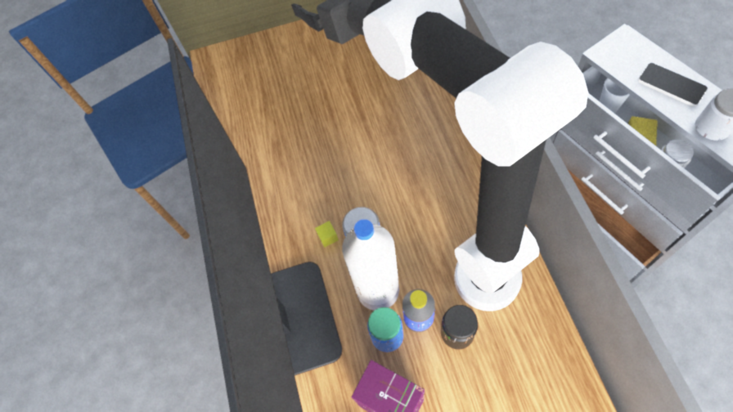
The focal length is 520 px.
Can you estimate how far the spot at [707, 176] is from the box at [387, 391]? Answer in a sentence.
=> In the real scene, the box at [387, 391] and the spot at [707, 176] are separated by 1.089 metres, point to point.
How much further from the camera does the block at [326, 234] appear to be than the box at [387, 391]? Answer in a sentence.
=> The block at [326, 234] is more remote from the camera than the box at [387, 391] by 0.270 metres.
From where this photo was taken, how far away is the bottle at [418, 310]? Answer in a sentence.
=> The z-distance from the camera to the bottle at [418, 310] is 0.944 metres.
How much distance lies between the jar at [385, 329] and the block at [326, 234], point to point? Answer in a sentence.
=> Measured in 3D, the distance from the jar at [385, 329] to the block at [326, 234] is 0.268 metres.
